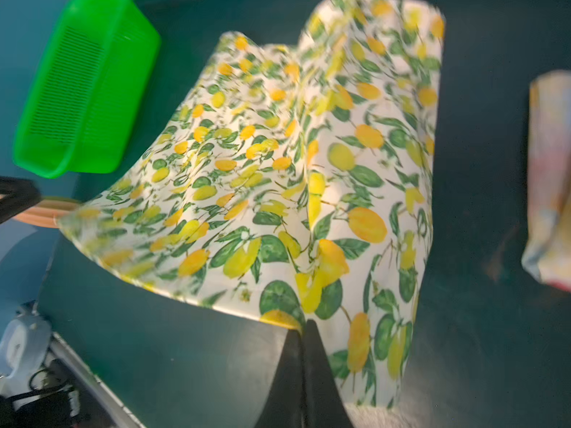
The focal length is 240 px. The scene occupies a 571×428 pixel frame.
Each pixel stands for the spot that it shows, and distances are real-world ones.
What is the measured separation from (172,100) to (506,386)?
2.007 ft

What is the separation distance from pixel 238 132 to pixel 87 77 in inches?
21.15

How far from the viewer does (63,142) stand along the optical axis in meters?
0.60

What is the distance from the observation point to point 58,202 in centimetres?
49.8

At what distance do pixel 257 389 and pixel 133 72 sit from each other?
1.883ft

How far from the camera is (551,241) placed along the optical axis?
7.61 inches

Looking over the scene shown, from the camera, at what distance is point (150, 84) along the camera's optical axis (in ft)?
1.74

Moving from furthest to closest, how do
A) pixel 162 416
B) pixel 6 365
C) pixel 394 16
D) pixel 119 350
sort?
pixel 6 365, pixel 119 350, pixel 162 416, pixel 394 16

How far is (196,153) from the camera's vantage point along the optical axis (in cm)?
34.7

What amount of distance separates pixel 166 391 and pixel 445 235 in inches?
16.61

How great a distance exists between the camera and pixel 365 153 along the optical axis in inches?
7.09

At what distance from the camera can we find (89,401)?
0.43m

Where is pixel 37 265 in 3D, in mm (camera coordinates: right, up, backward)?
(-579, -111, -593)

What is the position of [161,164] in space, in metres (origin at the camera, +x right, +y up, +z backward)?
(-0.178, 0.067, -0.356)

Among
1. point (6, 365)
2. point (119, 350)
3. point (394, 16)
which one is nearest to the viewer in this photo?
point (394, 16)

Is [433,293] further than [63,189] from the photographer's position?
No

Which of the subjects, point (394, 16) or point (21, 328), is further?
point (21, 328)

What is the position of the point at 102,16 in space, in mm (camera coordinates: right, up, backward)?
(-431, 436, -575)

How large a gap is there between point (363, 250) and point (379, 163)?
7.2 cm

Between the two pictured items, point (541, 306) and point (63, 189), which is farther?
point (63, 189)

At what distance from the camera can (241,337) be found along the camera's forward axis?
330mm

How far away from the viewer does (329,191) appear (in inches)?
6.36

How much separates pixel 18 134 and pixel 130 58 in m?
0.30
